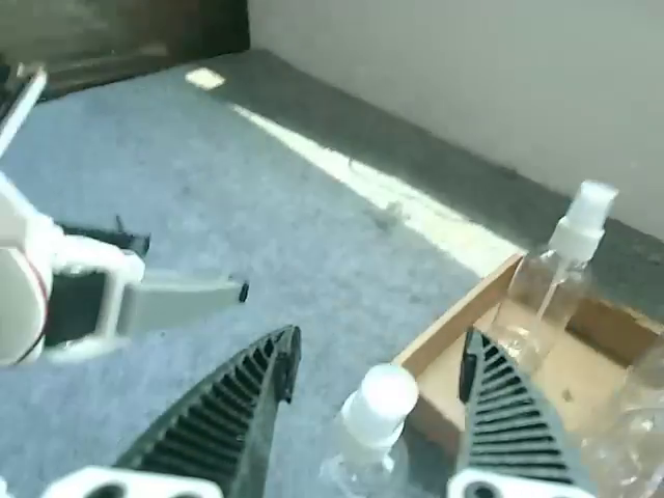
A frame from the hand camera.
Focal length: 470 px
What's the distance between the surface at (423,377) and the box wall at (457,332) (cm)? Number only.
4.1
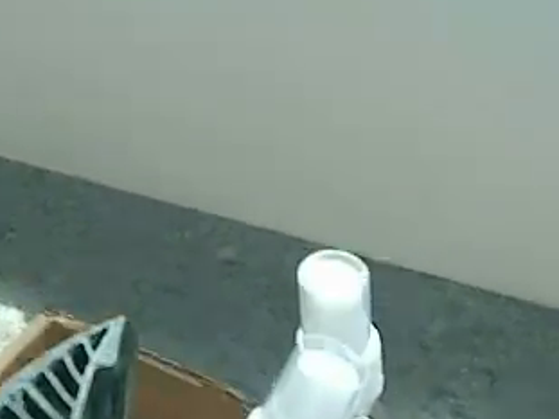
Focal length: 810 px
What's the distance between the surface at (310,133) and the capped bottles at (306,403) (cm)? Number only.
25.3
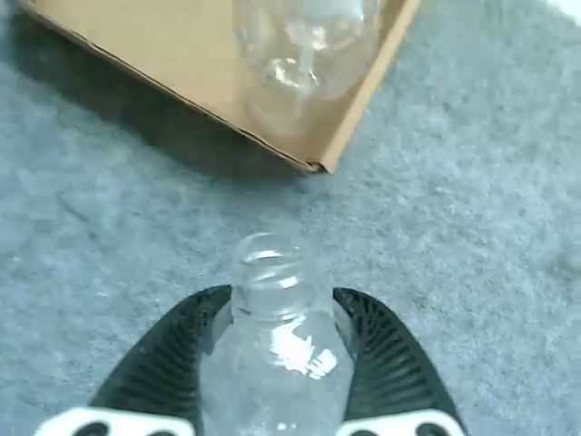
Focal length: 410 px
What's the distance between the surface at (310,187) and the surface at (502,82) (cm)? Number only.
11.2
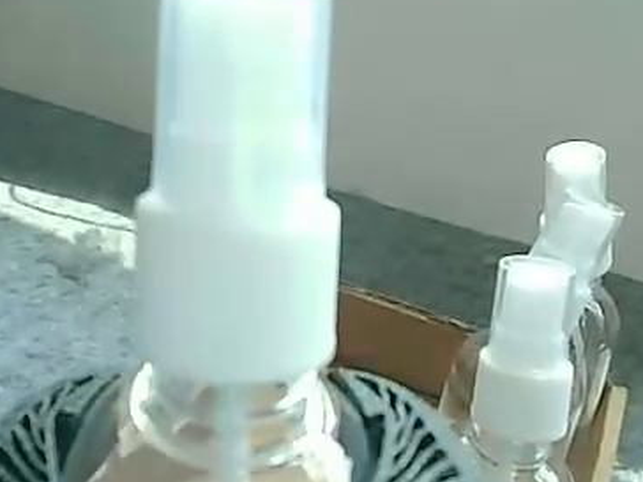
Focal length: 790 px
What's the distance between the surface at (177,214) and the open brown cardboard box at (405,327) (cm)? Number only.
28.7
